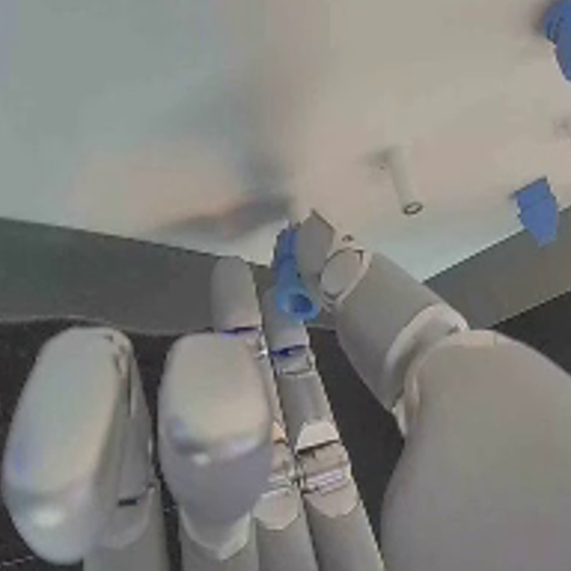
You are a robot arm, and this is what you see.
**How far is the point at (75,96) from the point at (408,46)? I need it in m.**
0.081 m

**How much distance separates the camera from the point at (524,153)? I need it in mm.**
152 mm

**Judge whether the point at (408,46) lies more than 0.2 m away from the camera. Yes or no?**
No

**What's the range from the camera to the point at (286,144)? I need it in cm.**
12.4 cm

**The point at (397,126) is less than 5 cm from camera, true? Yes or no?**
No

